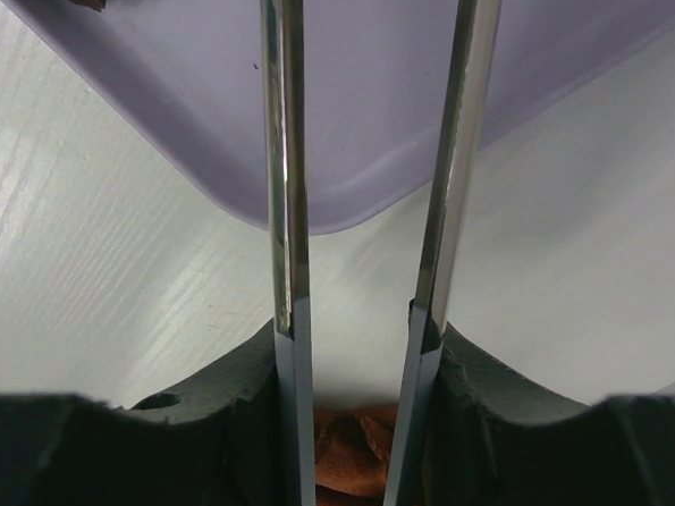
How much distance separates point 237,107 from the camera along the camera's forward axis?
0.139 metres

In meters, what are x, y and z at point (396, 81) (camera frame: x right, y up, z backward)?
(0.016, 0.046, -0.130)

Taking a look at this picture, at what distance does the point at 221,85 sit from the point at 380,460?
150 millimetres

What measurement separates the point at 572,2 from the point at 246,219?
0.103m

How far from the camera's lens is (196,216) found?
0.541 ft

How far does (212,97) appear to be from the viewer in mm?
138

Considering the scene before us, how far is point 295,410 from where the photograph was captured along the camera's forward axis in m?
0.100

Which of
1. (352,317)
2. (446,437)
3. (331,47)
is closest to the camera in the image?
(446,437)

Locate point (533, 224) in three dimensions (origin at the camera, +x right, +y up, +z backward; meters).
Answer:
(0.063, 0.009, -0.155)

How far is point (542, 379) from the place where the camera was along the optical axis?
0.198 m

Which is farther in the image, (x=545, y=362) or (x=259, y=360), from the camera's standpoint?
(x=545, y=362)

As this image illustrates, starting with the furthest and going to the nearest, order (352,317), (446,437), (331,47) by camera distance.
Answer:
(352,317)
(331,47)
(446,437)

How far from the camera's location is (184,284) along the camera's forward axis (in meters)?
0.183

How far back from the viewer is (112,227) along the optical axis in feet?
0.561

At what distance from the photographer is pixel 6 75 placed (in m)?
0.142

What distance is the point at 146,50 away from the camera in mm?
131

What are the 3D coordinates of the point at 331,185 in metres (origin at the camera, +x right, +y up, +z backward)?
(-0.001, 0.021, -0.150)

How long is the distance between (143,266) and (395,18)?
12.0 cm

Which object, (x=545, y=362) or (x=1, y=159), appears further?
(x=545, y=362)

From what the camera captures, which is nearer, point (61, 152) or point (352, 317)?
point (61, 152)

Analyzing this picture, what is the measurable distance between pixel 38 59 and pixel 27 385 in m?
0.156

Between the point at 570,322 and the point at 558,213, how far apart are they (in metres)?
0.050
